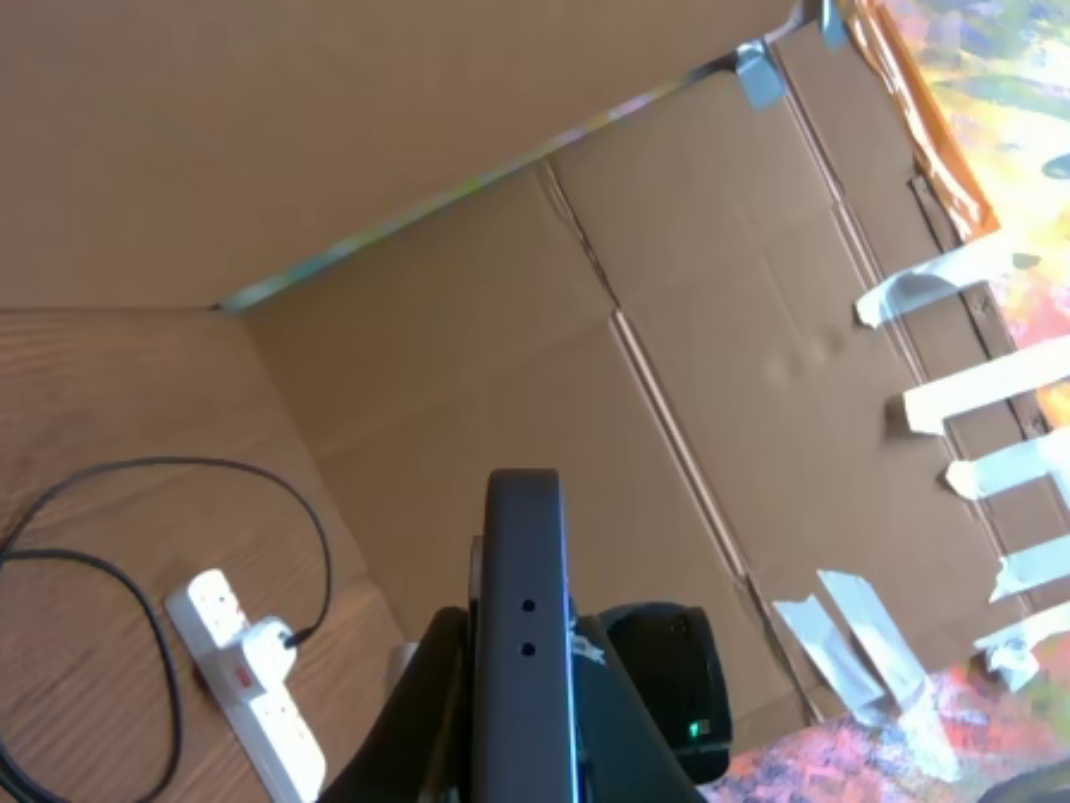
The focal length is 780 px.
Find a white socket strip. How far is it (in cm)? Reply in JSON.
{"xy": [208, 620], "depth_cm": 61.6}
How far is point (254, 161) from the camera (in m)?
0.551
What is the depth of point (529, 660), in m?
0.076
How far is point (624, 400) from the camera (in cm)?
97.6
